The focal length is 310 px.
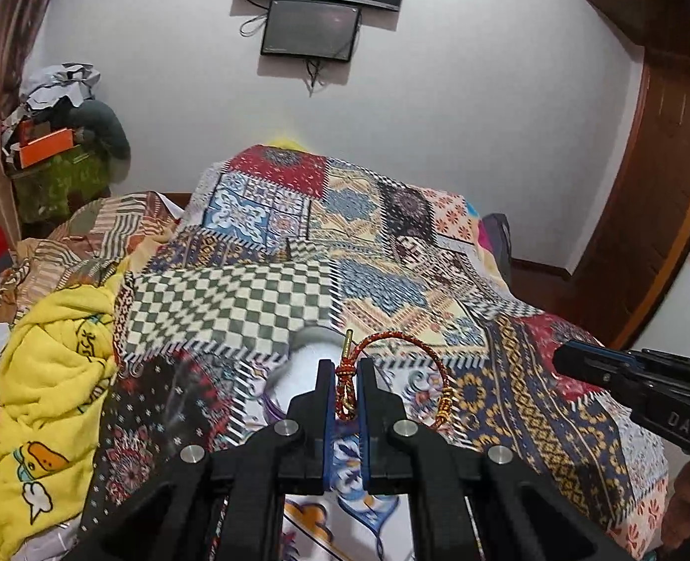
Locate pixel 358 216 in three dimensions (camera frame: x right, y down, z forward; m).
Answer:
(0.032, -0.148, 0.700)

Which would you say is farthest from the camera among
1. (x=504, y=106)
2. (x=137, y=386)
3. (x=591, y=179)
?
(x=591, y=179)

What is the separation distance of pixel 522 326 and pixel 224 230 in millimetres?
500

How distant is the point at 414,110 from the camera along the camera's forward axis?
1.29 metres

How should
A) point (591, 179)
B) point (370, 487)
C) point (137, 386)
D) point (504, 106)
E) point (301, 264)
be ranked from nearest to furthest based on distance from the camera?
point (370, 487) → point (137, 386) → point (301, 264) → point (504, 106) → point (591, 179)

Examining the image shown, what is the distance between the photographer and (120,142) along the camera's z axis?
112.1 centimetres

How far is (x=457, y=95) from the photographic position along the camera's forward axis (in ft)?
4.07

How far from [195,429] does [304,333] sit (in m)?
0.13

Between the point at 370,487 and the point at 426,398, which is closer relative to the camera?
the point at 370,487

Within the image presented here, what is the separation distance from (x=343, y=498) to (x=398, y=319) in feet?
0.65

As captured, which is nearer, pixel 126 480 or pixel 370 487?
pixel 370 487

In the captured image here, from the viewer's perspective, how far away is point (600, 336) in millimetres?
1440

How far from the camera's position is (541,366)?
0.32m

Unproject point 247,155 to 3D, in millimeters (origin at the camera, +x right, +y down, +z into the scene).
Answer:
(-241, -309, 681)

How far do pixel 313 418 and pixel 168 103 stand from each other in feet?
5.39

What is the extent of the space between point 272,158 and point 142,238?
1.487ft

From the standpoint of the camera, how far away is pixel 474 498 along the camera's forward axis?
60mm

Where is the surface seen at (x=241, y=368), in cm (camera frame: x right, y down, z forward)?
(-9.4, 7.9, 25.6)

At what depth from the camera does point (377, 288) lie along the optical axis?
35.8 centimetres

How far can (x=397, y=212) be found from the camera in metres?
0.73

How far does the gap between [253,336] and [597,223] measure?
2340mm

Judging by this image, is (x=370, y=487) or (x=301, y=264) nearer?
(x=370, y=487)

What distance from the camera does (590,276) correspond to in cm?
164.4
